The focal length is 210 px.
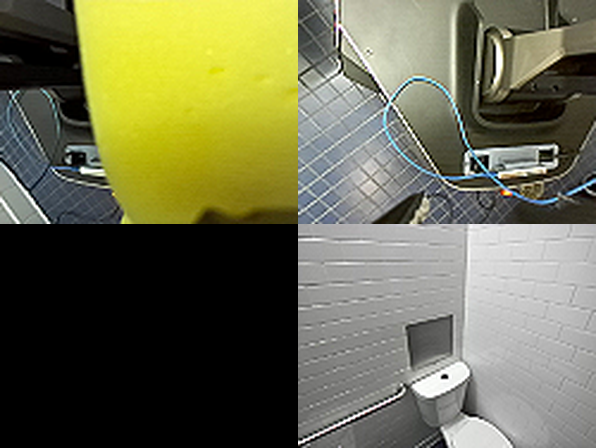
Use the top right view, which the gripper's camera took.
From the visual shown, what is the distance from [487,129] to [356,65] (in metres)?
0.273

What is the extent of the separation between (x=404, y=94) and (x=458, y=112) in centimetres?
10.7

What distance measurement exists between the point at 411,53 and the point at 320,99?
16.43 inches

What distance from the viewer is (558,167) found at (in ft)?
1.527

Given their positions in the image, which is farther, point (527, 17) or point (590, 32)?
point (527, 17)

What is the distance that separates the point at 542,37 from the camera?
252 millimetres

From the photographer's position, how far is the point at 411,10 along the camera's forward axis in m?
0.372

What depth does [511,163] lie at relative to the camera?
0.435m

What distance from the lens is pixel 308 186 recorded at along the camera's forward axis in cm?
66.0

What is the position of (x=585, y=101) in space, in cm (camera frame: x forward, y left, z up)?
(47.2, -30.9, 2.4)

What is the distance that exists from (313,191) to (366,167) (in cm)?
16.8

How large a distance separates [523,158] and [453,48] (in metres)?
0.262

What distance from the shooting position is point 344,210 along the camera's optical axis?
697mm

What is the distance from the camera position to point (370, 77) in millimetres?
408

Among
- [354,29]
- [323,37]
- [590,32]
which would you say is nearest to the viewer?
[590,32]

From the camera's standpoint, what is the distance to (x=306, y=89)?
63.1 cm

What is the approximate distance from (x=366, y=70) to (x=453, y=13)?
189 mm

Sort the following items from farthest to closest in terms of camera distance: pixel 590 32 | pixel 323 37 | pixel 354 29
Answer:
pixel 323 37
pixel 354 29
pixel 590 32

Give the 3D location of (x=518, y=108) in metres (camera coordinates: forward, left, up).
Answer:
(0.475, -0.160, 0.008)

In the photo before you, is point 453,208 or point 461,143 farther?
point 453,208

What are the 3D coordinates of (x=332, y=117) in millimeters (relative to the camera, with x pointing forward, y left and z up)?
(660, 352, -19)

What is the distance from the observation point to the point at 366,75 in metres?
0.405
